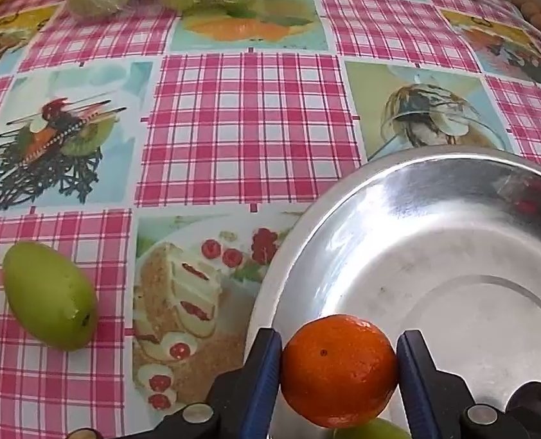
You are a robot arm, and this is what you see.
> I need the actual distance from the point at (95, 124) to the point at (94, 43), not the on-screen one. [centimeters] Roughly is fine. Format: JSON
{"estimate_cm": 9}
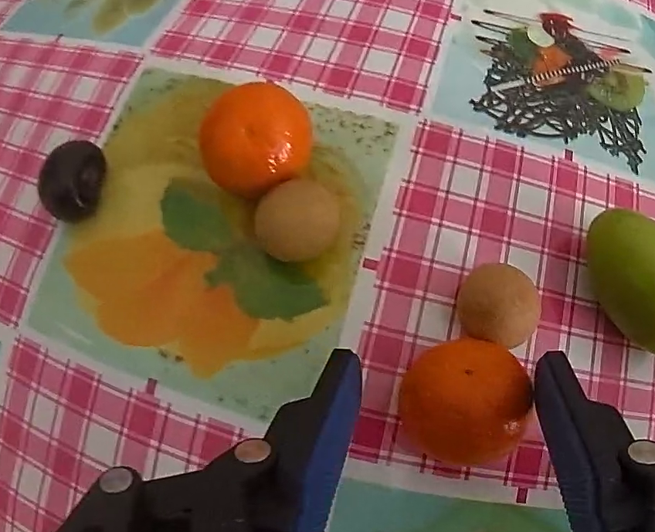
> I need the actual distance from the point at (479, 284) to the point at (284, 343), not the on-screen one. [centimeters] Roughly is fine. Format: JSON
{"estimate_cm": 6}
